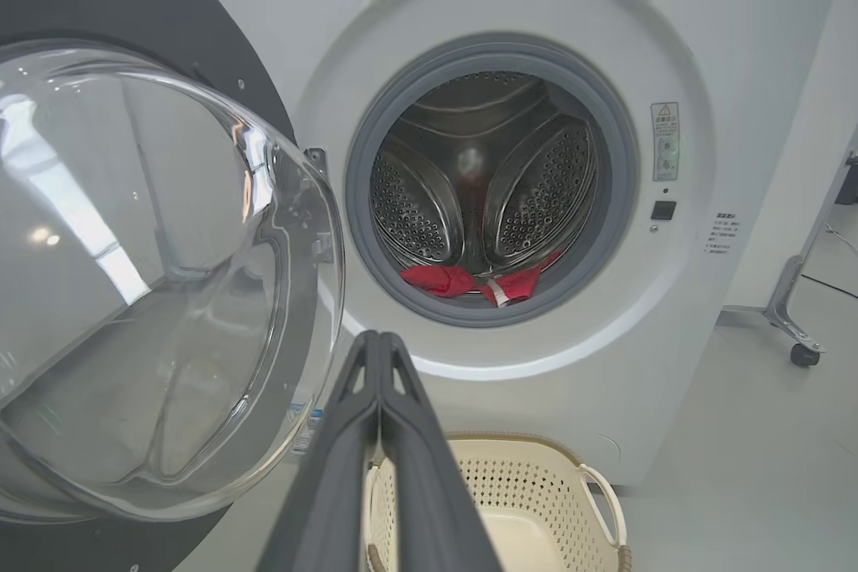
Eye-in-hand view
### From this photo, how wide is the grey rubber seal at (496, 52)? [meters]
Roughly 0.329 metres.

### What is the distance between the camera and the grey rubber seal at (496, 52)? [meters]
Roughly 0.386 metres.

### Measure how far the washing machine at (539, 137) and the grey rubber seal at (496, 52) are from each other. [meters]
Roughly 0.379 metres.

